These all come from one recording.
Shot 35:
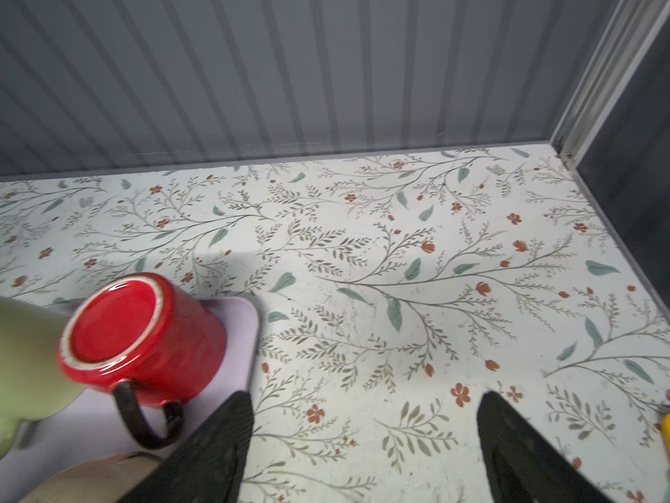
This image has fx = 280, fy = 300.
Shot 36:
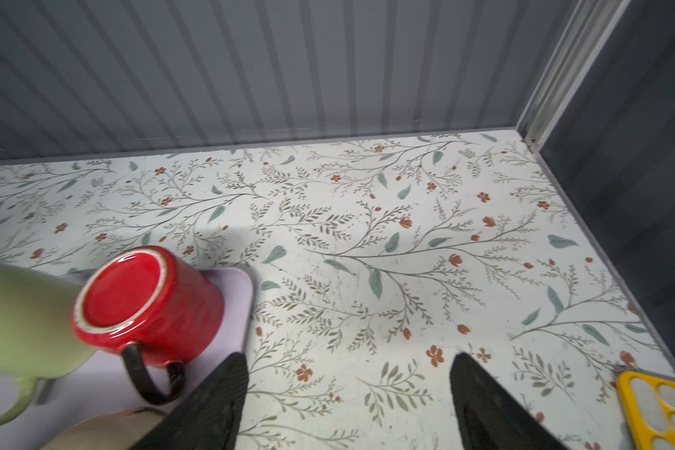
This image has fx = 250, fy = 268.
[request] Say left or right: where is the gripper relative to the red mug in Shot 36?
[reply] right
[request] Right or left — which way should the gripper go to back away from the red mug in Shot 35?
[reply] right
